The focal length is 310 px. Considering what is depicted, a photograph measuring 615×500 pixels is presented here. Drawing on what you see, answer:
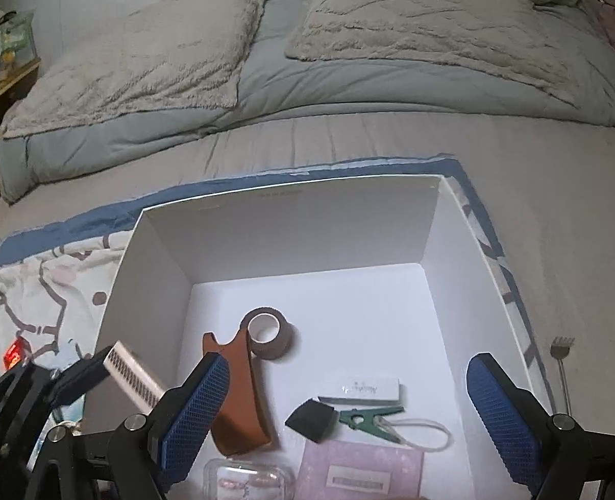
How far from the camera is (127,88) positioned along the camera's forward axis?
57.6 cm

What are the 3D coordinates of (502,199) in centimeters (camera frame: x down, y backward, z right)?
(-7.4, -37.3, 26.7)

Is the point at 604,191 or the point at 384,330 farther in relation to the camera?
the point at 604,191

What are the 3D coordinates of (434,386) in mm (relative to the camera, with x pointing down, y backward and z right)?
(115, -233, 105)

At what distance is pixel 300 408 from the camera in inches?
8.76

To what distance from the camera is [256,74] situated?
564 mm

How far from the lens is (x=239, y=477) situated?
194mm

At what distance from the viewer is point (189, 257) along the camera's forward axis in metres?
0.293

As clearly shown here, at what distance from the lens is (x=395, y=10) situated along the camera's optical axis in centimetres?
51.1

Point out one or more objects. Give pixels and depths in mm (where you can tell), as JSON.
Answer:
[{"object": "green clothespin", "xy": [370, 422], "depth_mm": 214}, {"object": "patterned cloth", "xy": [36, 286]}, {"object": "clear plastic case", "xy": [250, 498]}, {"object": "bed", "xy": [398, 133], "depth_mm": 518}, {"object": "small white labelled box", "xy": [368, 389], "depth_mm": 227}, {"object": "lilac card", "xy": [360, 475], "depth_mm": 194}]

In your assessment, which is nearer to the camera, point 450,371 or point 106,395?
point 106,395

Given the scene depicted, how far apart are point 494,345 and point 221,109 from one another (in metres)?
0.626

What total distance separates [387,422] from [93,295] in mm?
366

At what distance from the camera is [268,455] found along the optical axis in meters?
0.210

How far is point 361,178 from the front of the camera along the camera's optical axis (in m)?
0.237

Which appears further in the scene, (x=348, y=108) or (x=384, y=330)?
(x=348, y=108)

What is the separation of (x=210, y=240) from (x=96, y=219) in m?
0.289

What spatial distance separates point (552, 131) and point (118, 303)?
79.4cm
